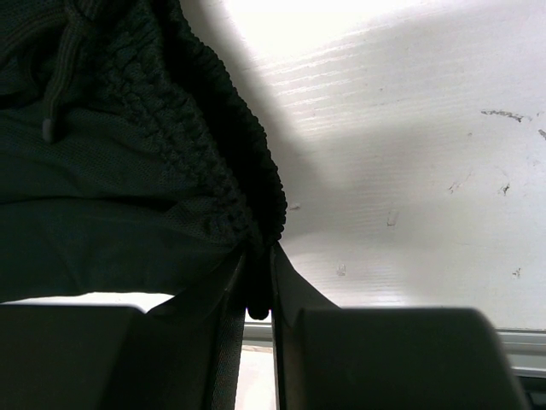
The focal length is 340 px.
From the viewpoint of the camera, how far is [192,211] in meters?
0.182

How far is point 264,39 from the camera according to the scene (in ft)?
0.447

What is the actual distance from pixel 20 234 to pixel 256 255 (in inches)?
7.74

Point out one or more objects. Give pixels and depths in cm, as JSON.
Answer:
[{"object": "ribbed waistband", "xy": [214, 163], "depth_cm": 14.7}, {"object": "thin drawstring", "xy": [54, 95], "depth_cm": 16.1}]

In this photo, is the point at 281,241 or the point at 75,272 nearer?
the point at 281,241

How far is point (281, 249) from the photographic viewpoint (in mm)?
130

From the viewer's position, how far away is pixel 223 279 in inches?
3.87

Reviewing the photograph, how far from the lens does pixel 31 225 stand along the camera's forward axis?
0.754 feet

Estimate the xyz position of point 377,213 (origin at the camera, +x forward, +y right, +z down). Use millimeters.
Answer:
(175, 55, 2)

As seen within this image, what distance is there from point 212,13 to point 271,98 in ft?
0.136

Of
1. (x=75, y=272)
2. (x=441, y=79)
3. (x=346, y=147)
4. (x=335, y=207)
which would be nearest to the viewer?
(x=441, y=79)

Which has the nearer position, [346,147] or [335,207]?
[346,147]

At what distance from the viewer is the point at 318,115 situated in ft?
0.494

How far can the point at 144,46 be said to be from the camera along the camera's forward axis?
137 millimetres

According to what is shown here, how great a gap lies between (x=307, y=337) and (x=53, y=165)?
21.3cm

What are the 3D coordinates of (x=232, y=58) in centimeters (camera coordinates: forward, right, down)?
(14.4, -1.8, -6.6)

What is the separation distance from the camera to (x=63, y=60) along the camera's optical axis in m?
0.148

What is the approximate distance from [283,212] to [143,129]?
0.078 m
